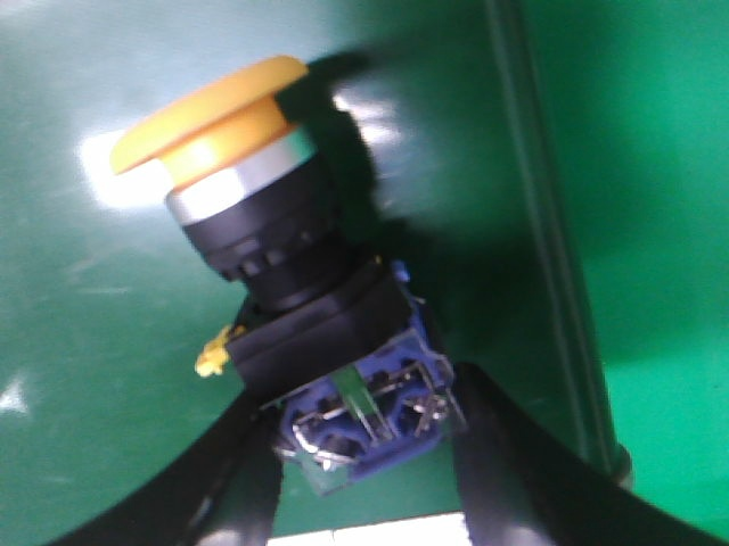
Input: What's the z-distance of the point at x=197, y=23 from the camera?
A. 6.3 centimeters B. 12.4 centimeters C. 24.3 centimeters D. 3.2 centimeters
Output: B
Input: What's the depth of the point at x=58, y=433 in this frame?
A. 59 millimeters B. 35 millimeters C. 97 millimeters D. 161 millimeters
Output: D
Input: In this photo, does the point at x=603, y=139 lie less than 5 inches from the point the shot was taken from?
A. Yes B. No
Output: B
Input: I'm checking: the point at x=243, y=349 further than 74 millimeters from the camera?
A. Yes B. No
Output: A
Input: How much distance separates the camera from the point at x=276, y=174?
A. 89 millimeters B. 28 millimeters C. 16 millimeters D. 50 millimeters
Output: A
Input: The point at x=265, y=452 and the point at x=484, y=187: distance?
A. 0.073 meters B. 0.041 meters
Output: A
